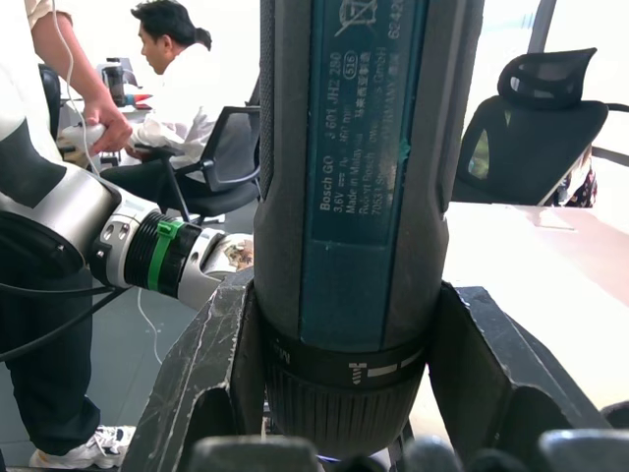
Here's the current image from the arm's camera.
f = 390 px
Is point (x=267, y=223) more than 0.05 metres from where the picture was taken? yes
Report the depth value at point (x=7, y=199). 0.233 metres
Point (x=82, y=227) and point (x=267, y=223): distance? 0.235 metres
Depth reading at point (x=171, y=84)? 1.353 metres
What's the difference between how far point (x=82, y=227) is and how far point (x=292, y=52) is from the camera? 0.193 metres
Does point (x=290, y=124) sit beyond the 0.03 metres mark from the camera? yes
